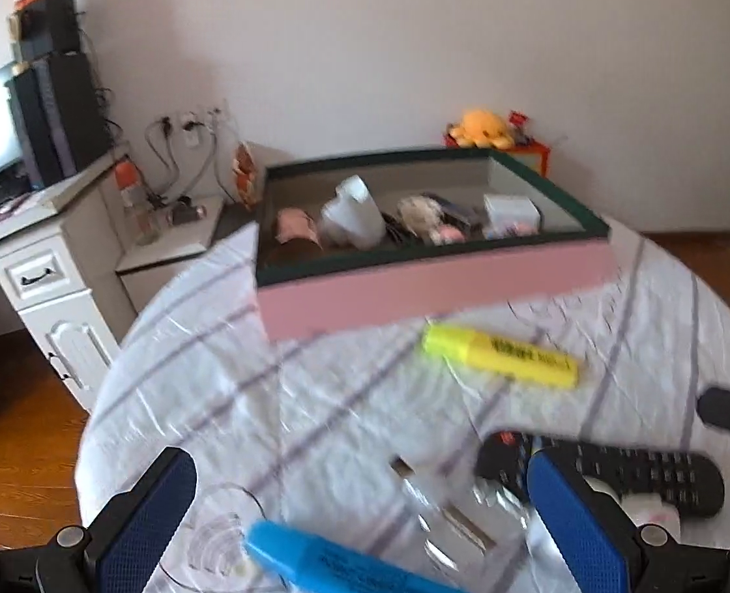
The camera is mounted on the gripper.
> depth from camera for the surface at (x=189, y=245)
105.4 centimeters.
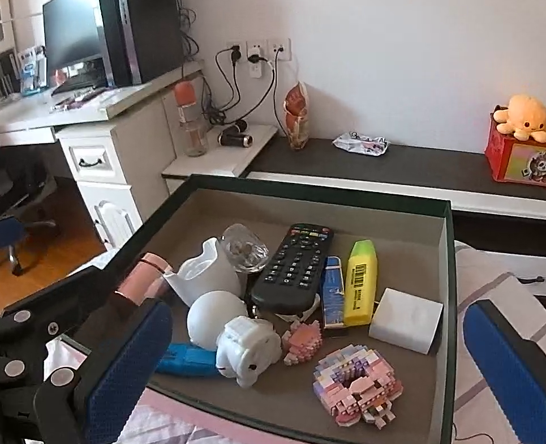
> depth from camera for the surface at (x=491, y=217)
84.2 centimeters.
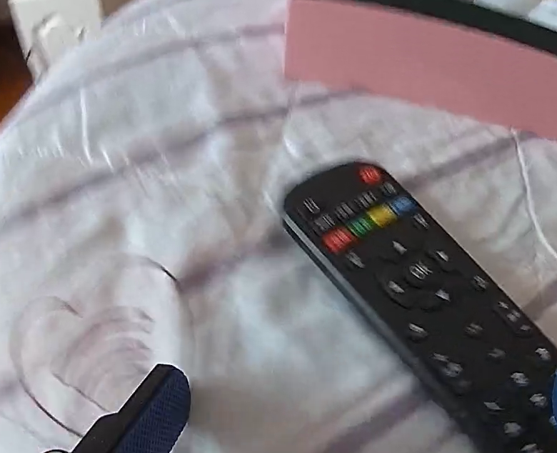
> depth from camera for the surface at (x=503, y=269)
14.5 centimeters.
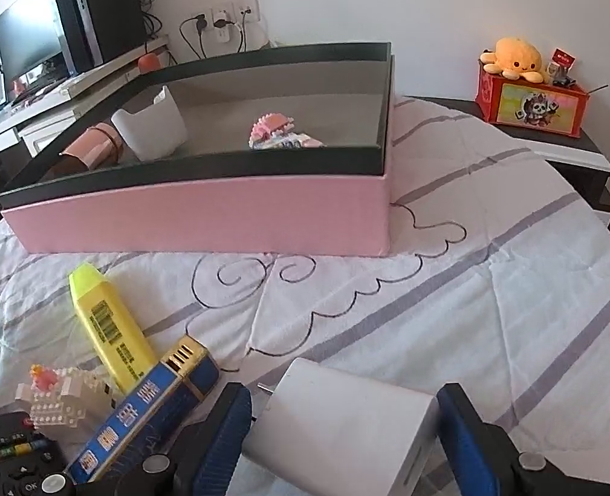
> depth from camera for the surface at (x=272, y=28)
112.8 centimeters.
